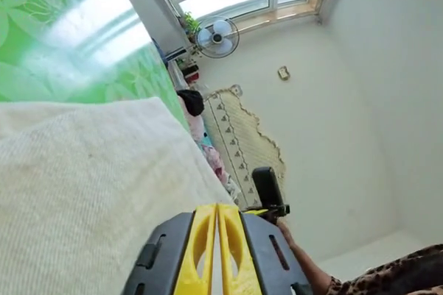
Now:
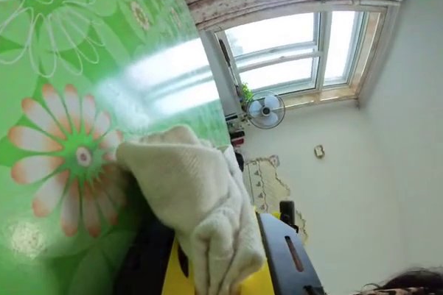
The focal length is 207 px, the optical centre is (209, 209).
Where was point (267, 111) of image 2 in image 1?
[218, 38]
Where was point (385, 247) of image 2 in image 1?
[366, 165]
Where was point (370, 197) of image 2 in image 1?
[344, 116]
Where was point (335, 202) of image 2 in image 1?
[308, 125]
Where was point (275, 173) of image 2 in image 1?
[239, 104]
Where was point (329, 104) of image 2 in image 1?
[287, 22]
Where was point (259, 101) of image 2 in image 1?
[208, 28]
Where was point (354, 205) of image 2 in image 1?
[329, 126]
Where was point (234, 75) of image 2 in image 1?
[172, 6]
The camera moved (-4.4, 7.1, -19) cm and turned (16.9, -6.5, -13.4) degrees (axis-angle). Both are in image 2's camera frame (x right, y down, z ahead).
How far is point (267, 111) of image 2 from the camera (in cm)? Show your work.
Same point in image 1: (218, 38)
Lens distortion: too large to triangulate
Depth by eye ≈ 244.4 cm
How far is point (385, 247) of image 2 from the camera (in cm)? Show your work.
Same point in image 1: (366, 165)
Lens distortion: too large to triangulate
Depth by eye ≈ 246.4 cm
